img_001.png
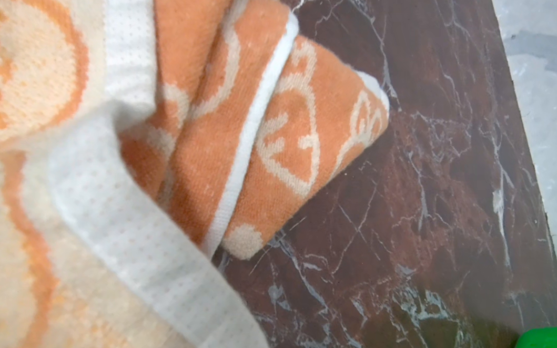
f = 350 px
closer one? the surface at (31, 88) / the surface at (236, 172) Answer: surface at (31, 88)
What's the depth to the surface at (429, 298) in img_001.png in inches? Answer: 9.4
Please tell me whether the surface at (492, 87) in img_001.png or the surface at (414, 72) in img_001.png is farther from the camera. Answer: surface at (492, 87) in img_001.png
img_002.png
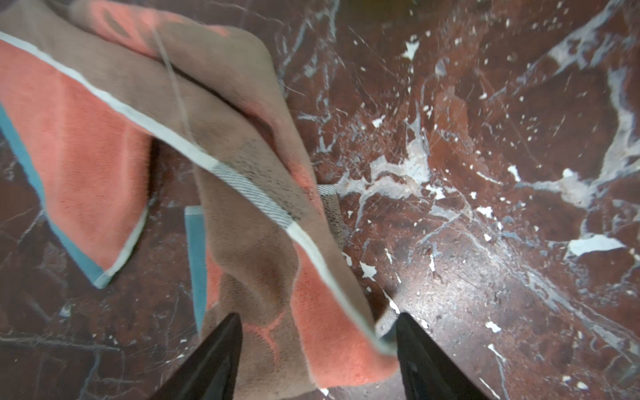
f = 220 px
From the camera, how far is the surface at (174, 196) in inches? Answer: 7.0
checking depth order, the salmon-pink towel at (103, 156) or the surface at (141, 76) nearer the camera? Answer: surface at (141, 76)
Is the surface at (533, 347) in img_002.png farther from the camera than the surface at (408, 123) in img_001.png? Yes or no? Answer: No.
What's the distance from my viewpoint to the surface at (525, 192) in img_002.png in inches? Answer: 5.5
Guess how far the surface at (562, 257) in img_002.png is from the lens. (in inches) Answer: 5.4
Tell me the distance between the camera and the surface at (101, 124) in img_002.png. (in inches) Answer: 6.8
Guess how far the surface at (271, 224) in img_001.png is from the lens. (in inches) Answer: 5.8
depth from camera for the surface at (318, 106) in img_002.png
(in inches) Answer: 6.3
